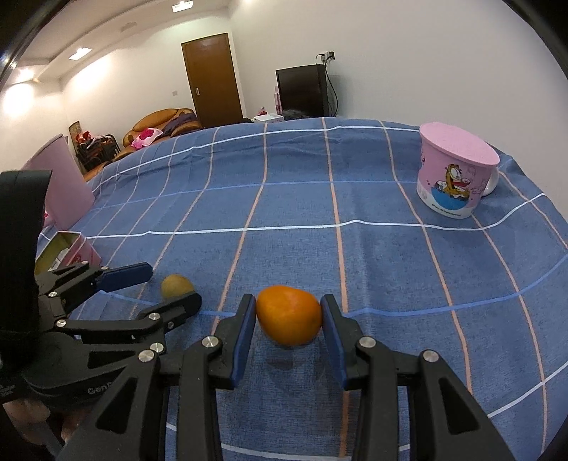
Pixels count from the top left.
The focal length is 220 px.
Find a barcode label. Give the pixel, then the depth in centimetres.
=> I don't see any barcode label in this image.
Tell me the distance between the surface at (427, 156) and the surface at (457, 274).
=> 12.6 centimetres
closer to camera: the surface at (326, 168) or the dark television at (302, 90)?
=> the surface at (326, 168)
What is the distance between the camera and the brown door at (213, 78)?
=> 306.2 centimetres
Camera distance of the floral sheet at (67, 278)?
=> I'd need a view that shows the floral sheet, and this one doesn't.
